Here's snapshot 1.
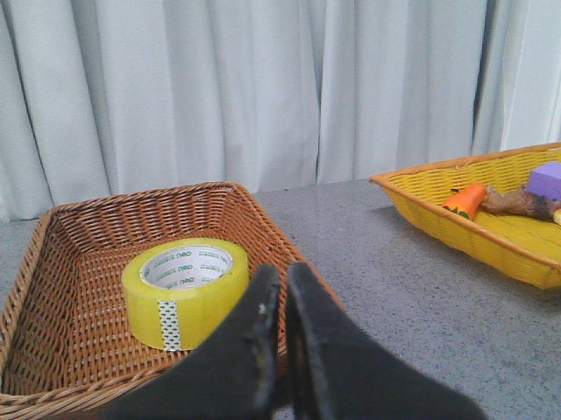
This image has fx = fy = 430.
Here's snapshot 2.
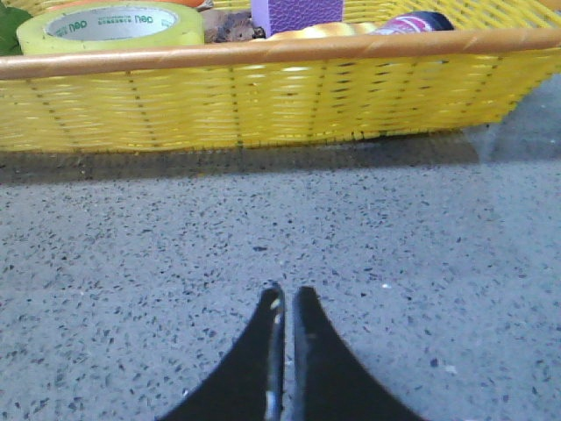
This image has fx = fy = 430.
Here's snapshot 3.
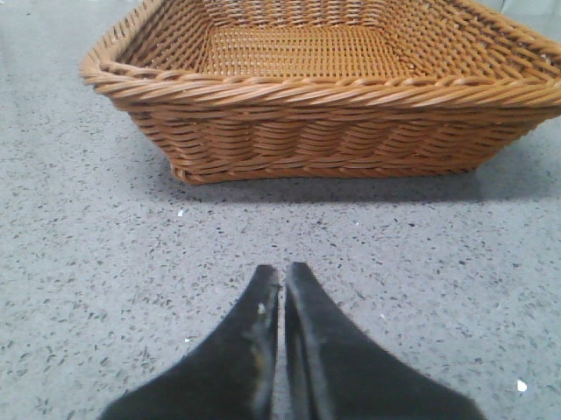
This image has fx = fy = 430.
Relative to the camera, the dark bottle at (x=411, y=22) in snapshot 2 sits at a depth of 0.261m.
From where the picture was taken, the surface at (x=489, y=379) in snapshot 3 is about 0.147m away.
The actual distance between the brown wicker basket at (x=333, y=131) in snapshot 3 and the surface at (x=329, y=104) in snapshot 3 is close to 0.027m.
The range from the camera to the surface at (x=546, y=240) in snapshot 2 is 0.196m.
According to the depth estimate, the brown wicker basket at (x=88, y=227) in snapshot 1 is 0.528m from the camera.
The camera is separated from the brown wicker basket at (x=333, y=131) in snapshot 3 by 0.204m.
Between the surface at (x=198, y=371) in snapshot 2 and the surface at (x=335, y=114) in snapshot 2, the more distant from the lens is the surface at (x=335, y=114) in snapshot 2.
